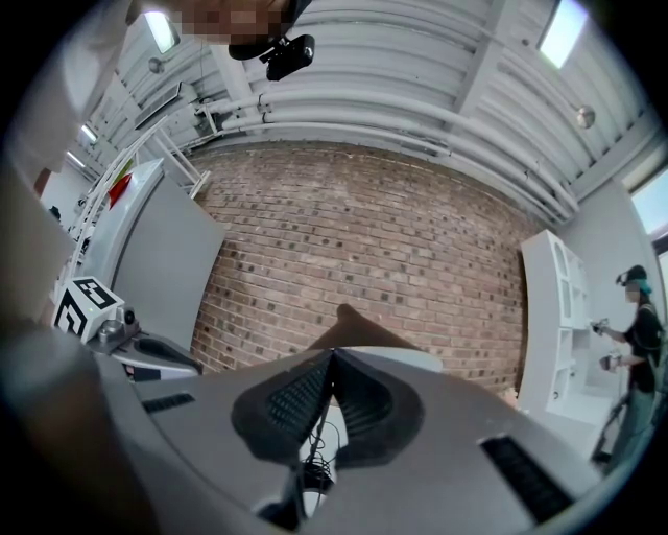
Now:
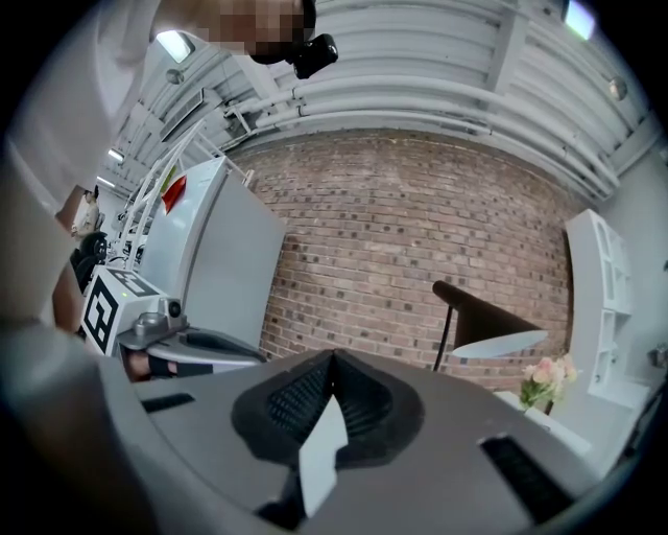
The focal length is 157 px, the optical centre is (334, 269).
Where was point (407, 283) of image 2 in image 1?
[340, 299]
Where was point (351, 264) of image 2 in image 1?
[285, 276]
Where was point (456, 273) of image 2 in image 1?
[394, 290]
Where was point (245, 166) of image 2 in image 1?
[205, 167]
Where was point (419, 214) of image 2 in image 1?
[360, 229]
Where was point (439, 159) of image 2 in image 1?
[392, 176]
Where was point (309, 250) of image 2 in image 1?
[246, 258]
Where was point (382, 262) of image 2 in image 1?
[316, 276]
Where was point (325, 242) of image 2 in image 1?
[262, 252]
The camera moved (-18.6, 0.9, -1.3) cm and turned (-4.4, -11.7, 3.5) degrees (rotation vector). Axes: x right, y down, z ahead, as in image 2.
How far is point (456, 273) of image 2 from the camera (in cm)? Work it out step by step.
In image 1: (394, 290)
Lens distortion: too large to triangulate
Depth by eye ≈ 73.2 cm
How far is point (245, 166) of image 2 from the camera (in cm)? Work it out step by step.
In image 1: (205, 167)
Lens distortion: too large to triangulate
Depth by eye ≈ 136.5 cm
